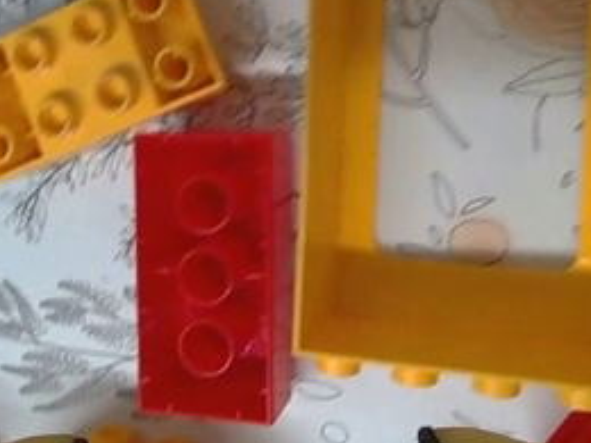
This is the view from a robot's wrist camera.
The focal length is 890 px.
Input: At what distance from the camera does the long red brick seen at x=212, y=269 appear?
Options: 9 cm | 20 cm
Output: 20 cm
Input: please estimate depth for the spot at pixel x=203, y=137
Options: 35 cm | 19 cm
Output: 19 cm
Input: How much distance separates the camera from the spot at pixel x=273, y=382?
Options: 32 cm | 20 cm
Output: 20 cm
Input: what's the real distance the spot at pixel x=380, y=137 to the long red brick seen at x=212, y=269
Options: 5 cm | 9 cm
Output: 5 cm
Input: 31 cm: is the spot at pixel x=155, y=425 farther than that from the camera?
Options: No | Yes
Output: No
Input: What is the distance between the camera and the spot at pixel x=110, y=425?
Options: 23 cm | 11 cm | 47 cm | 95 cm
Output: 23 cm
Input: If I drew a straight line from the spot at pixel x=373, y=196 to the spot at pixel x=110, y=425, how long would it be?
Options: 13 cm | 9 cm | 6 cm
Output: 9 cm
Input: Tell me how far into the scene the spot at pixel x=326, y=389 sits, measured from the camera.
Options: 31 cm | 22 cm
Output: 22 cm
